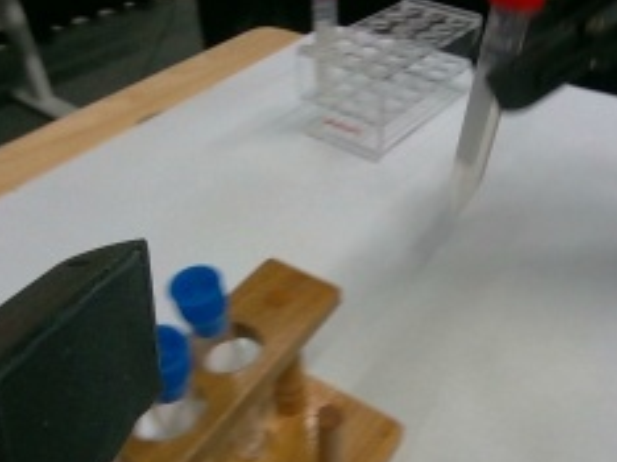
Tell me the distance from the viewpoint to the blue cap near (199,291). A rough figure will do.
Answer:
Its depth is about 171 mm.
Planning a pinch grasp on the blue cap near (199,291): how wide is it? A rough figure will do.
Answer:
It measures about 14 mm.
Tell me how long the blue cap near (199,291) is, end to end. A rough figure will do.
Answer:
21 mm end to end.
